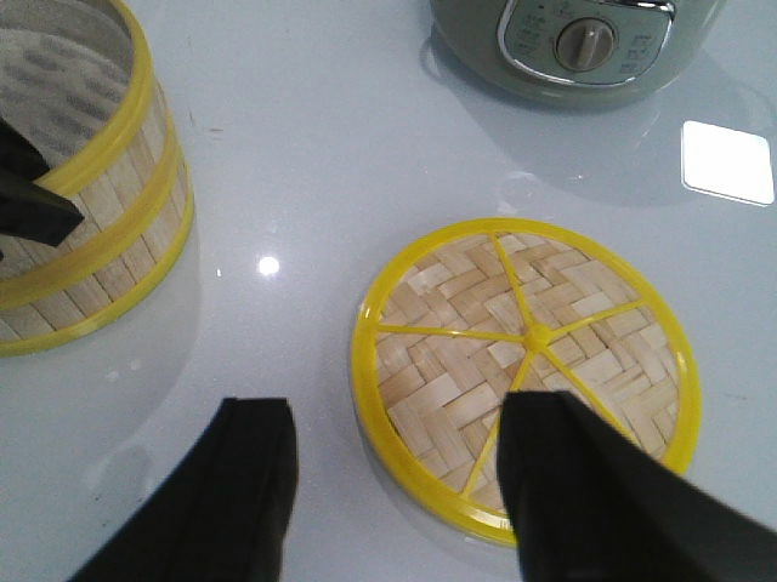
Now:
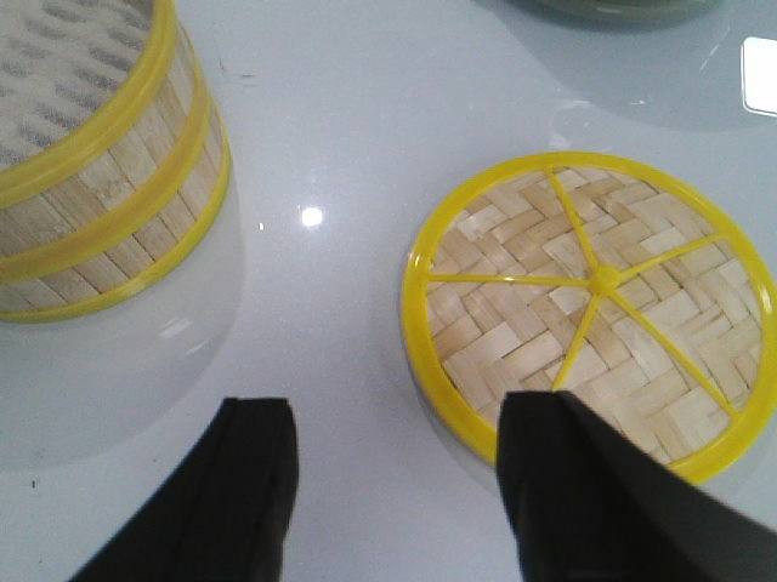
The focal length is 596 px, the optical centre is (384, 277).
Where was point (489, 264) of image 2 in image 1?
[435, 318]
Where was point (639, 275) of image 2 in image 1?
[569, 334]
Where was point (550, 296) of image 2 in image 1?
[489, 350]
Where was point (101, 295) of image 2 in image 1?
[55, 332]
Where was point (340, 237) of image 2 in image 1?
[296, 285]
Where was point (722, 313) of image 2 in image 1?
[643, 372]
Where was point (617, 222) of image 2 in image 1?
[551, 285]
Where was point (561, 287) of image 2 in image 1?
[499, 342]
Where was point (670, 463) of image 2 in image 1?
hidden
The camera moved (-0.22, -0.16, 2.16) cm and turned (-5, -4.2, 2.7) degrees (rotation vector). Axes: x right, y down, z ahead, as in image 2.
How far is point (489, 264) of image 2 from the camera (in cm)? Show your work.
Match in image 1: (435, 318)
Lens distortion: small
Corrected for the turn = (435, 318) rotated by (5, 4.2, -2.7) degrees = (480, 263)
Shift in x = 480 − 489 = -9 px, too small to triangulate
Depth ≈ 35.1 cm
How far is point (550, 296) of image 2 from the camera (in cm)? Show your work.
Match in image 1: (489, 350)
Lens distortion: small
Corrected for the turn = (489, 350) rotated by (5, 4.2, -2.7) degrees = (536, 292)
Shift in x = 536 − 550 = -14 px
Pixels from centre = 536 − 384 = 152 px
Depth = (focal length × move right − pixels from centre × move ahead) ÷ shift = (596 × (-0.22) − 152 × 2.16) ÷ (-14) = (-131.12 − 328.32) ÷ (-14) = -459.44 ÷ (-14) = 32.8 cm
